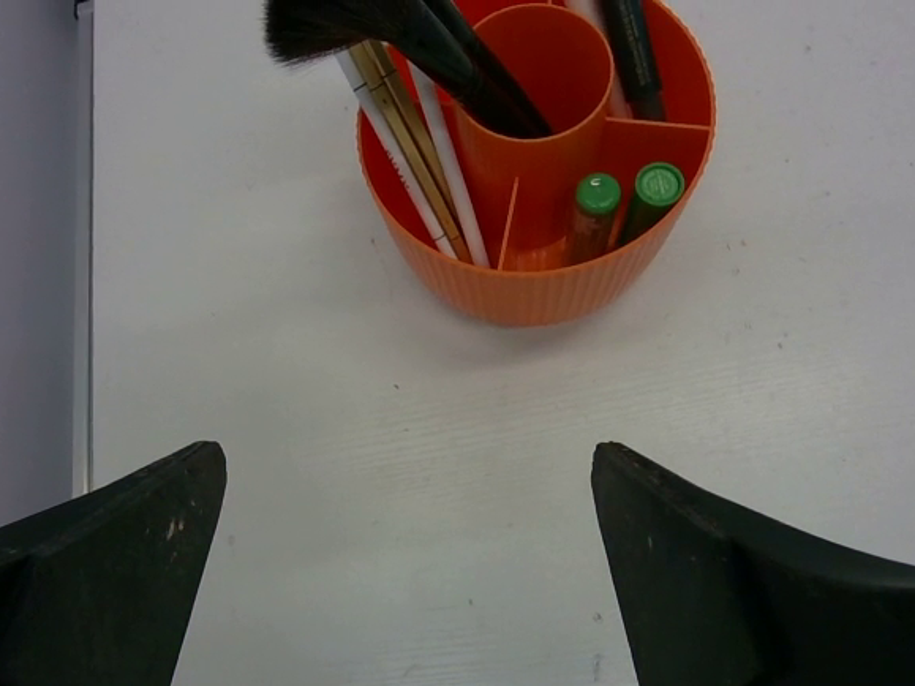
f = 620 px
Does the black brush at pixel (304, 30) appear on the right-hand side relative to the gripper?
No
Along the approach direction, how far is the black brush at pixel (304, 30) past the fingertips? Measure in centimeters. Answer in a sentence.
In the gripper's forward direction, the gap from the tips to the black brush at pixel (304, 30) measures 11.5 centimeters.
